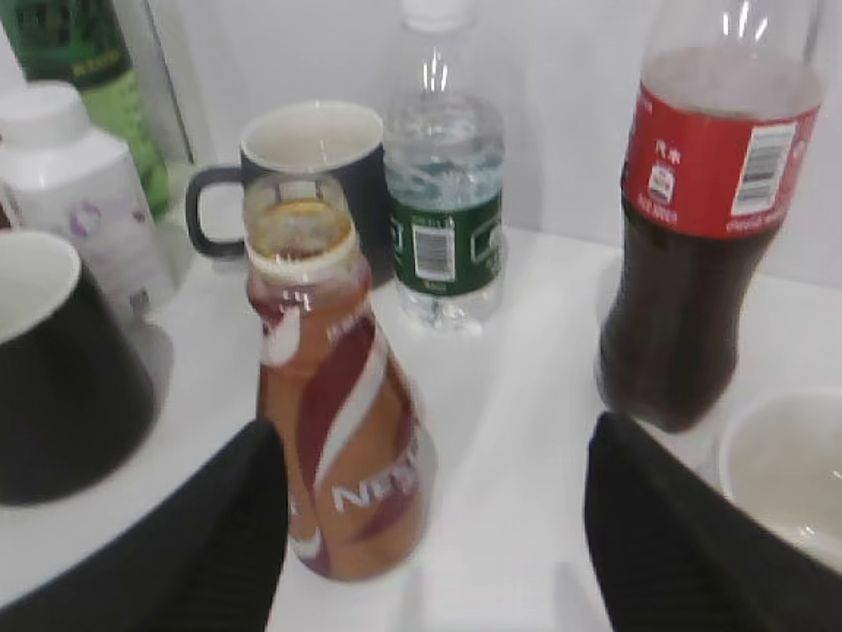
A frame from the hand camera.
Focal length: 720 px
tool tip to the bottle located at (341, 424) along axis (centimeters): 7.6
the bottle located at (341, 424) offset left or right (centimeters; count right as positive): -2.7
